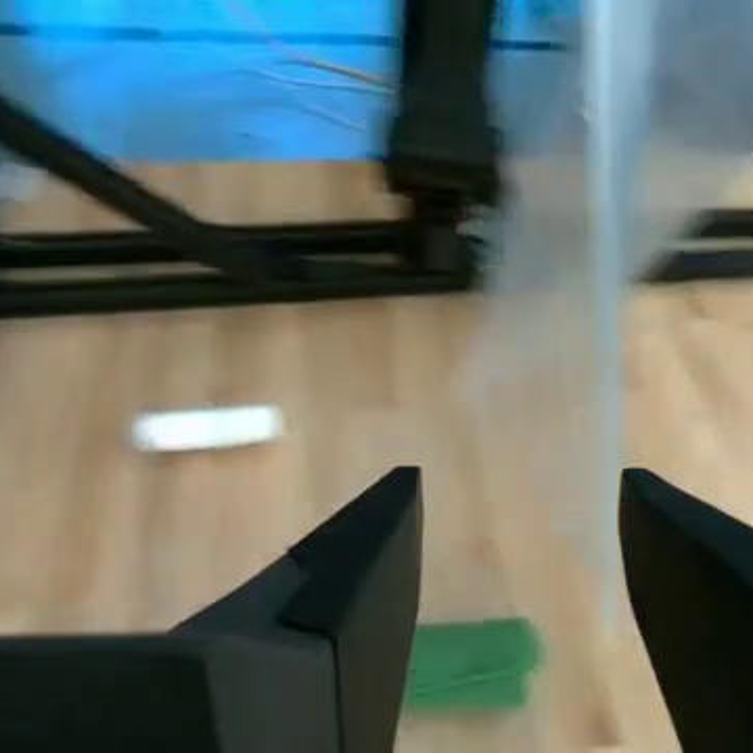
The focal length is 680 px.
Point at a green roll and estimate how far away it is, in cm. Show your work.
Position in the image: (471, 664)
Edges: (468, 622), (474, 709)
Size in pixels = √((474 - 468)² + (709 - 622)²) = 87 px
Physical size ≈ 4.3 cm
Distance from the camera = focal length · physical size / size in pixels = 680 · 4.3 / 87 = 33.6 cm
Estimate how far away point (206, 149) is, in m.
1.96
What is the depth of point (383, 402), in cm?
47.7
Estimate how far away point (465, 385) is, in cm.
49.4
